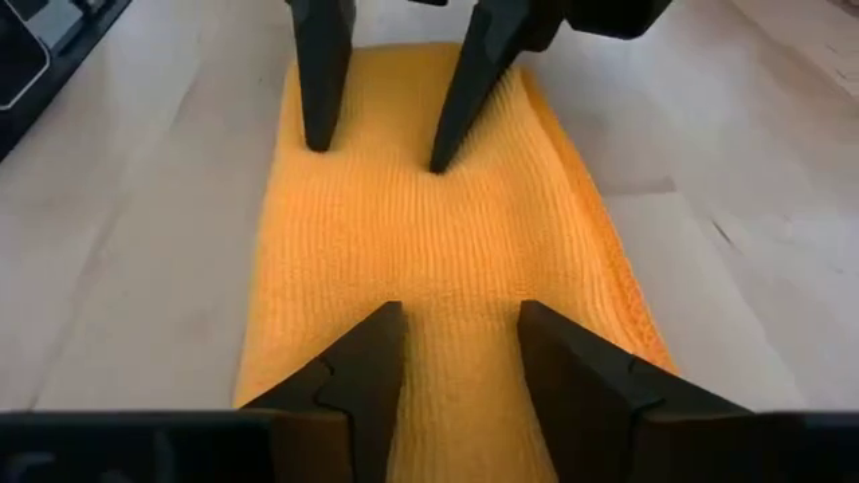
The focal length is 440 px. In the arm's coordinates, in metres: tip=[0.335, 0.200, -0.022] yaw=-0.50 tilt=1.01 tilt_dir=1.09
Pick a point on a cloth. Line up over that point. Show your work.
Cloth: pixel (485, 236)
Spot straight below the gripper: (468, 317)
Gap right in the picture ~ 0.006 m
Gap up in the picture ~ 0.025 m
Picture right, in the arm's axes = (cos(yaw), sin(yaw)) = (cos(-0.50), sin(-0.50)) = (0.878, -0.479)
Picture up, in the arm's axes = (-sin(yaw), cos(yaw)) = (0.479, 0.878)
Move = gap right * picture right + gap up * picture up = 0.006 * (0.878, -0.479) + 0.025 * (0.479, 0.878) = (0.017, 0.019) m
Goal = tip + move = (0.335, 0.200) + (0.017, 0.019) = (0.352, 0.219) m
Length of the move = sqrt(0.017**2 + 0.019**2) = 0.025 m
Already lined up (within 0.02 m)? 0.025 >= 0.02, so no
